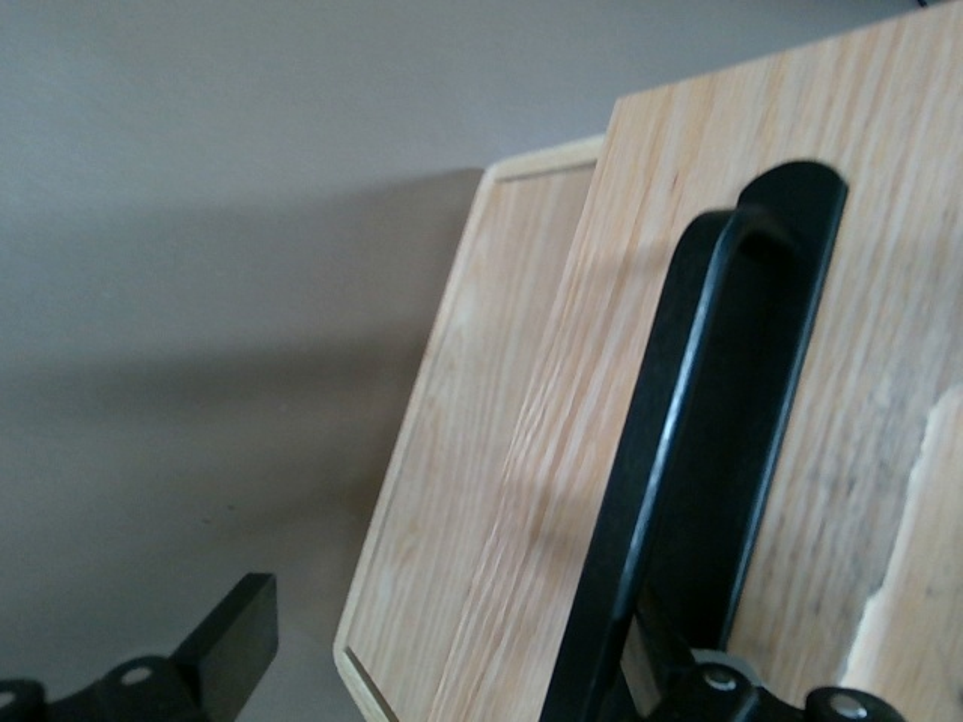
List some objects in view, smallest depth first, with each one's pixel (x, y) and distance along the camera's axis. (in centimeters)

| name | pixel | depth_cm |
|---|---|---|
| light wooden panel | [882, 104] | 13.9 |
| light wooden door | [464, 587] | 29.5 |
| light wooden panel | [399, 624] | 32.9 |

